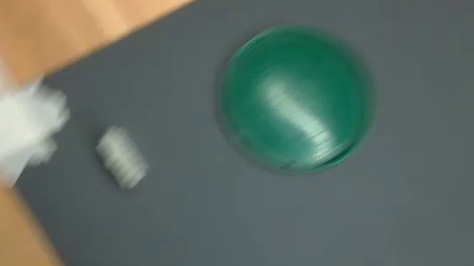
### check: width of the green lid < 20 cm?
yes

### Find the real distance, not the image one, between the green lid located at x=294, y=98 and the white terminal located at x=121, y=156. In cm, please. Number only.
10.5

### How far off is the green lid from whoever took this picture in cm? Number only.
30.5

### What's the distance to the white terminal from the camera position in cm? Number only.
27.0

